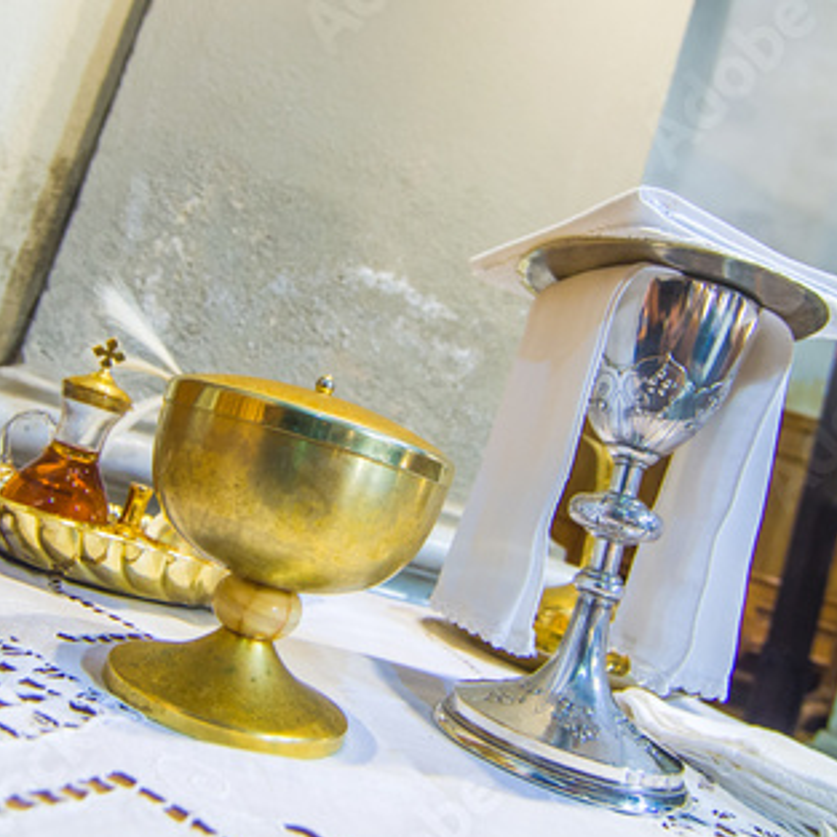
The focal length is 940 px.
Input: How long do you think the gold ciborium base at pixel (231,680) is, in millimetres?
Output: 90
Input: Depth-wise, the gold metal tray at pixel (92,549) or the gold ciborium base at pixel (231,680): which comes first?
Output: gold ciborium base
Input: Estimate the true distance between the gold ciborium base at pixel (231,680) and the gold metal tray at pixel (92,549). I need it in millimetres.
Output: 142
